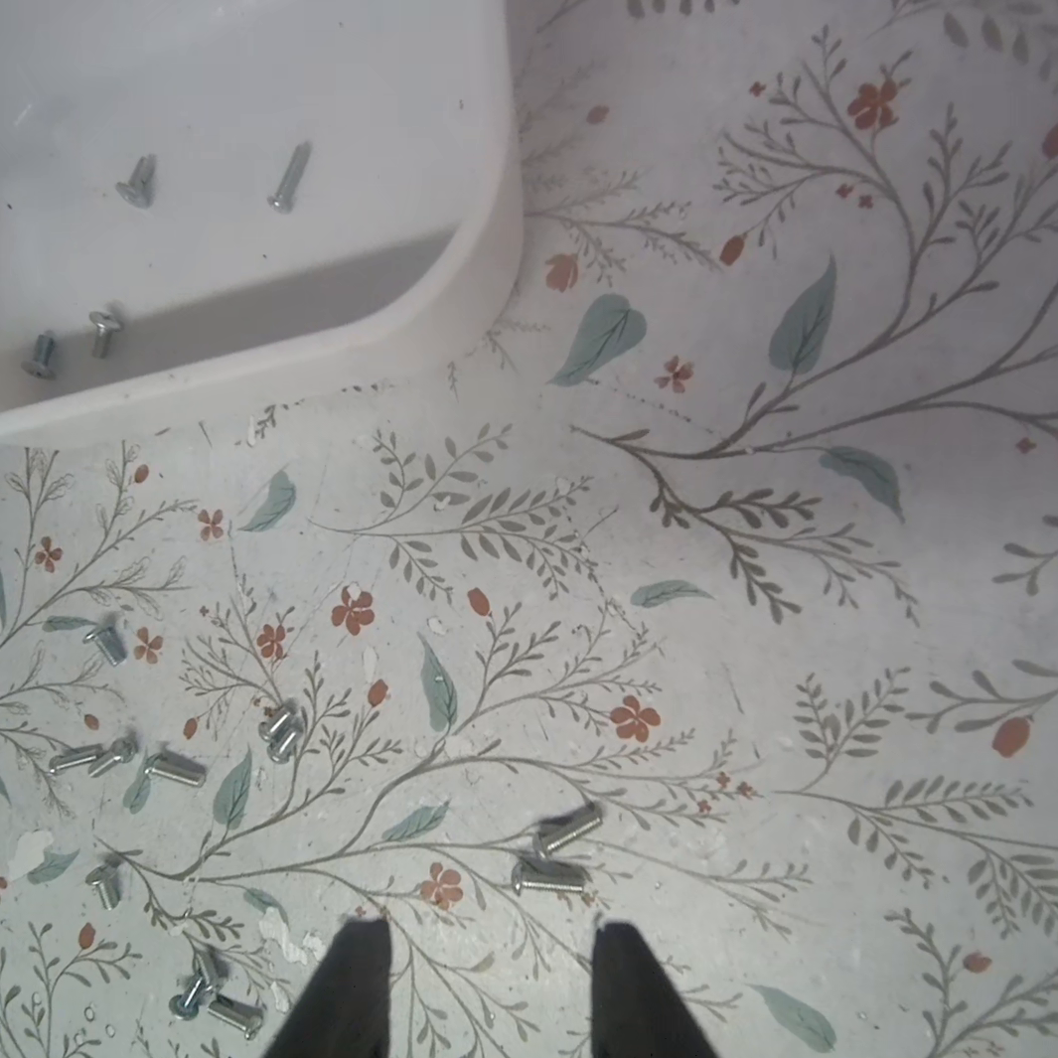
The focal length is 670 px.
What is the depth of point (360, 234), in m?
0.239
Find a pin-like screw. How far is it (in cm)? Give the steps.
Position in the image: (537, 875)
Endpoints: (512, 874), (587, 875)
Span in the image = √((587 − 512)² + (875 − 874)²) = 75 px
Physical span ≈ 2.5 cm
Distance = focal length × physical span ÷ span in the image = 670 × 2.5 ÷ 75 = 22.3 cm
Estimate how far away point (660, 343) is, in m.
0.212
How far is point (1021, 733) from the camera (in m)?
0.185
